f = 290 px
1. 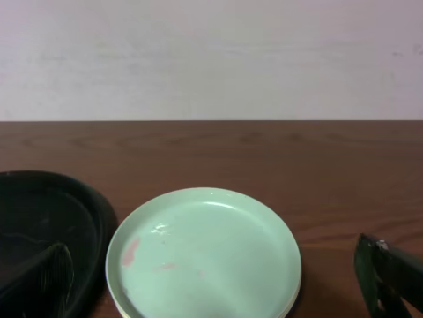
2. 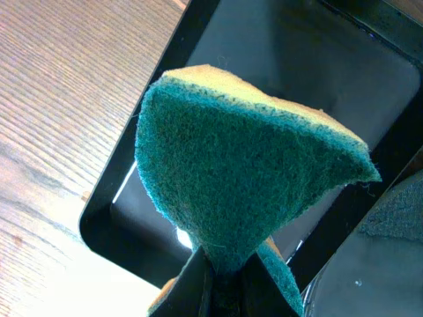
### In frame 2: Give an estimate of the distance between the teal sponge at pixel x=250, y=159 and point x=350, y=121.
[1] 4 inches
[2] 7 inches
[2] 7 inches

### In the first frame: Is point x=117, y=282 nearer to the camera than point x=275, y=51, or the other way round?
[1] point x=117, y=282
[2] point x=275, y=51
[1] point x=117, y=282

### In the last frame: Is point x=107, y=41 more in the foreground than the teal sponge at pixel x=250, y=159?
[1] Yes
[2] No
[2] No

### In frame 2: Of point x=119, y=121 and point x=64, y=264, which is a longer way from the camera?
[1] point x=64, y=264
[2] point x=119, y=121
[1] point x=64, y=264

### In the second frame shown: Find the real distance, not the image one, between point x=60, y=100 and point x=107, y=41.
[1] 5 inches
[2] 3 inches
[2] 3 inches

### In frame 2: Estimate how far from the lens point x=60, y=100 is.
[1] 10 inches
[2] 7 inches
[1] 10 inches

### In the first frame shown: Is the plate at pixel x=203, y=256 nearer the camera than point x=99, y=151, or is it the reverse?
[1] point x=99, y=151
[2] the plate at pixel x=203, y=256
[2] the plate at pixel x=203, y=256

